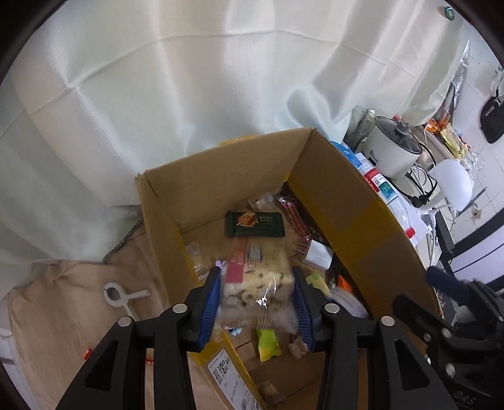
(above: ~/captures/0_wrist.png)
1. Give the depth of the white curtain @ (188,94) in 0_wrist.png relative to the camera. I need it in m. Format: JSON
{"answer_m": 0.198}
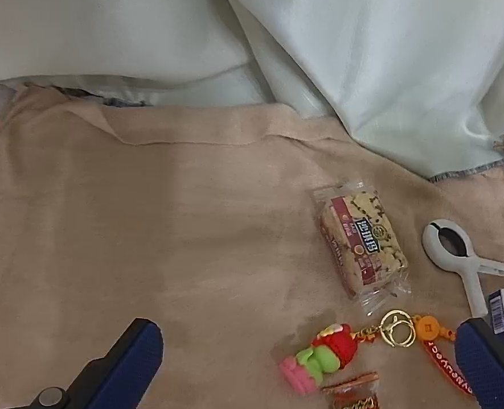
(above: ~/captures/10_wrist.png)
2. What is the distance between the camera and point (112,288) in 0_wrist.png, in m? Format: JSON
{"answer_m": 0.251}
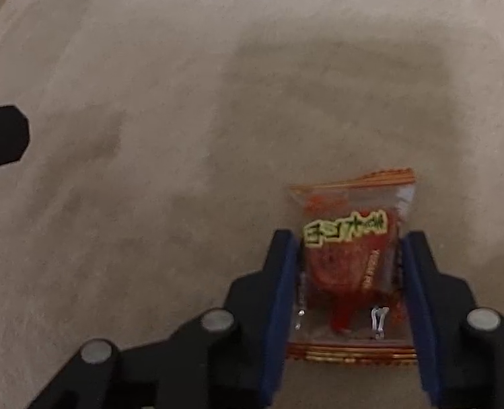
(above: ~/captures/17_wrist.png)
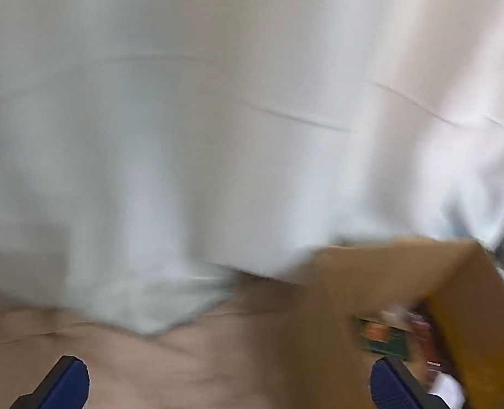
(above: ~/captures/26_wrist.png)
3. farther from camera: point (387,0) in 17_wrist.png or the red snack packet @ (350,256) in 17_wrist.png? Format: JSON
{"answer": "point (387,0) in 17_wrist.png"}
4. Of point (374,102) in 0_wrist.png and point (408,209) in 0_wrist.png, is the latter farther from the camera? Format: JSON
{"answer": false}
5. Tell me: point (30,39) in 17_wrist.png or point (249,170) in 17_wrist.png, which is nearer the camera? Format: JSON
{"answer": "point (249,170) in 17_wrist.png"}
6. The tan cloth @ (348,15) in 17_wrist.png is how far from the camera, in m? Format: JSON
{"answer_m": 0.161}
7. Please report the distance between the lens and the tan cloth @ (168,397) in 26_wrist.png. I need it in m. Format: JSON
{"answer_m": 0.312}
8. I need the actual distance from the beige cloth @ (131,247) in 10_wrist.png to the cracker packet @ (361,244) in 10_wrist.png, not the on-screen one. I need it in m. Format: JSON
{"answer_m": 0.173}
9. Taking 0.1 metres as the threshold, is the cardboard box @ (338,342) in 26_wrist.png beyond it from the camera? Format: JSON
{"answer": true}
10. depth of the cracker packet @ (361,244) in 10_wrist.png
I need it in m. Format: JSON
{"answer_m": 0.230}
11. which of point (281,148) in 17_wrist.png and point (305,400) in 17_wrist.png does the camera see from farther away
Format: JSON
{"answer": "point (281,148) in 17_wrist.png"}
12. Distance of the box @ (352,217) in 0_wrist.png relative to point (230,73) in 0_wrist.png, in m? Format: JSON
{"answer_m": 0.245}
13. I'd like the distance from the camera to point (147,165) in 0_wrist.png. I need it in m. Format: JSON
{"answer_m": 0.208}
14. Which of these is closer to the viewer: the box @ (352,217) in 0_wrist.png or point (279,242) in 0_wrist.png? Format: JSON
{"answer": "box @ (352,217) in 0_wrist.png"}
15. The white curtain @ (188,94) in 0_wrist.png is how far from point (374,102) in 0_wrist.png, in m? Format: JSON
{"answer_m": 0.548}
